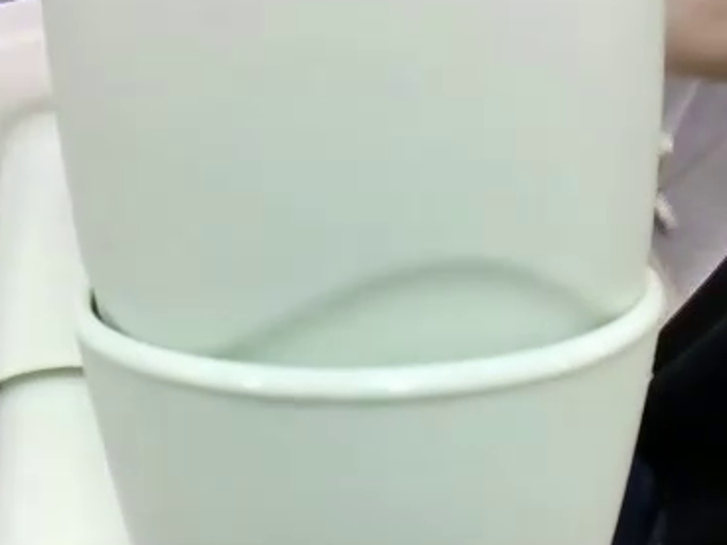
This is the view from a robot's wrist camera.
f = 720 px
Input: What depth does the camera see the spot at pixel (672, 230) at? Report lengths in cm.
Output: 241.0 centimetres
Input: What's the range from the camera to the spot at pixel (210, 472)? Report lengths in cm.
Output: 6.9 centimetres
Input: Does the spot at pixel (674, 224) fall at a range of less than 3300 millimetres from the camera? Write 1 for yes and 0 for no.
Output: 1
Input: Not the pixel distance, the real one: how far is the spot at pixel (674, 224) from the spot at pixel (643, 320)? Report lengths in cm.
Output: 262.4 centimetres
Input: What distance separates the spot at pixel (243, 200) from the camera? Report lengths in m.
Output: 0.062 metres
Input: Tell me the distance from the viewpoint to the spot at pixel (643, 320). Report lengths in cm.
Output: 7.5 centimetres
